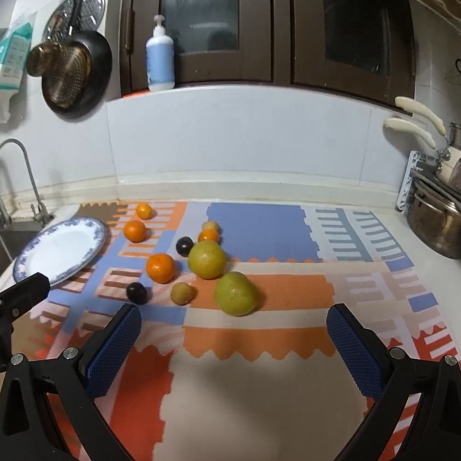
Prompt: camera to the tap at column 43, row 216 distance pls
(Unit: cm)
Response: 44cm

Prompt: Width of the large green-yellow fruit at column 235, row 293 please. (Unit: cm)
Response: 5cm

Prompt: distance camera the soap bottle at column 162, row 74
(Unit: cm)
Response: 36cm

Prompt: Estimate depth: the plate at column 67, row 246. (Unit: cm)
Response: 34cm

